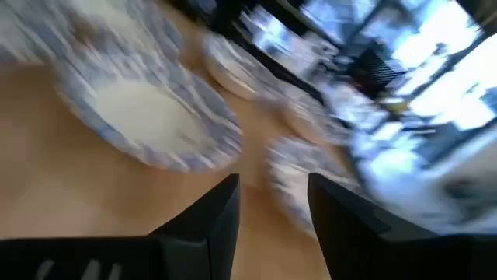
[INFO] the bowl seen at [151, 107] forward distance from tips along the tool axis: 0.193 meters
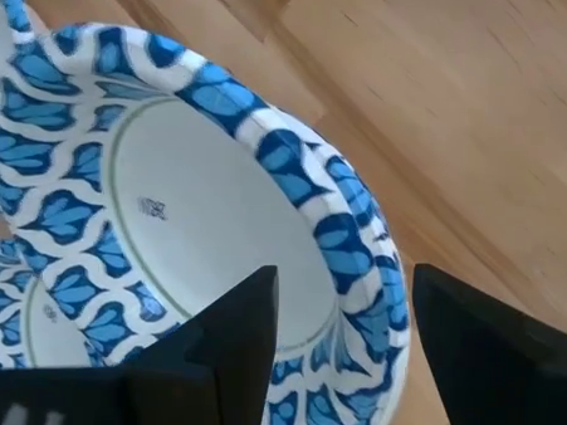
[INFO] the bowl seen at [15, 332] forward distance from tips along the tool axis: 0.154 meters
